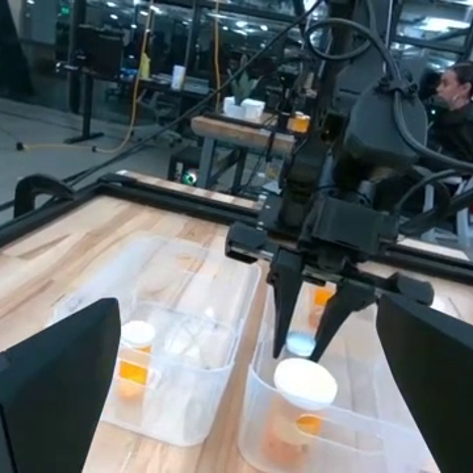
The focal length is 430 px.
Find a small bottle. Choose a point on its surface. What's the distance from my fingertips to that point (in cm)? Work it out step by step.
Where the fingertips would meet: at (247, 315), depth: about 11.0 cm
Small bottle: at (304, 381), depth: about 30.8 cm
Ahead = object depth - fingertip depth = 30.8 - 11.0 = 19.8 cm
Right of the fingertips: about 6.0 cm
Down from the fingertips: about 8.3 cm
Distance = sqrt(ahead^2 + right^2 + down^2) = sqrt(19.8^2 + 6.0^2 + 8.3^2) = 22.3 cm
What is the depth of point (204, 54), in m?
3.766
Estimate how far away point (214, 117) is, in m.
2.092
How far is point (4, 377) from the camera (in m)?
0.065
